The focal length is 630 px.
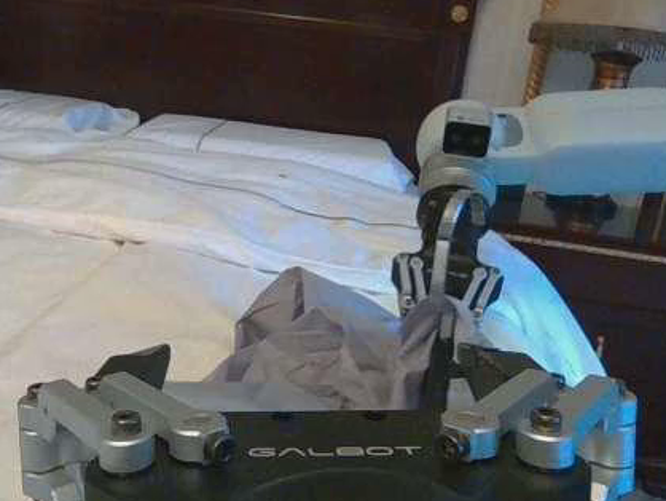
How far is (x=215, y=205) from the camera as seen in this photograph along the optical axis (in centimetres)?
93.3

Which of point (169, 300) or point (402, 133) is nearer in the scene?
point (169, 300)

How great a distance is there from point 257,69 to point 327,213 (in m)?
0.963

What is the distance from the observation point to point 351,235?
945mm

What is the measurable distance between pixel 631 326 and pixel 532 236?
0.986 ft

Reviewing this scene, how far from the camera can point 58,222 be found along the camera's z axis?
2.853ft

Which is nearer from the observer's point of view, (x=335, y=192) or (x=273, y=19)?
(x=335, y=192)

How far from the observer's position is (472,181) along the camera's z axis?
1.921 ft

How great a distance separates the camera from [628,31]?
141.4 centimetres

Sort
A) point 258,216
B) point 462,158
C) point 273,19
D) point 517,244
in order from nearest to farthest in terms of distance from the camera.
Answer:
point 462,158 → point 258,216 → point 517,244 → point 273,19

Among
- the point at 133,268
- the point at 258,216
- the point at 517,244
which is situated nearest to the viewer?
the point at 133,268

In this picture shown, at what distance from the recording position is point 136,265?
30.24 inches

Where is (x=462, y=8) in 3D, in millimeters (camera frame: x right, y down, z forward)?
(357, -668, 1722)

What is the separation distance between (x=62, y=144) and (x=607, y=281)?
1.170m

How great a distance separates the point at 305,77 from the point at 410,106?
12.55 inches

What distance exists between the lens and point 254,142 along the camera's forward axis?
1485mm

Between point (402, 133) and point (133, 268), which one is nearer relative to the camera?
point (133, 268)

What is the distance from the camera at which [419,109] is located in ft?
6.012

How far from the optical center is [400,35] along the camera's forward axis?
177.0 cm

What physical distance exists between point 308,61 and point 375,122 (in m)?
0.265

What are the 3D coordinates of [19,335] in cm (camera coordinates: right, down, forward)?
(-29.6, 8.1, 57.6)

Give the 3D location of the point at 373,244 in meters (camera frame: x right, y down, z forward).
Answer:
(0.058, -0.009, 0.919)

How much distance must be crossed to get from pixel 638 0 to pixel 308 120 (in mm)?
892
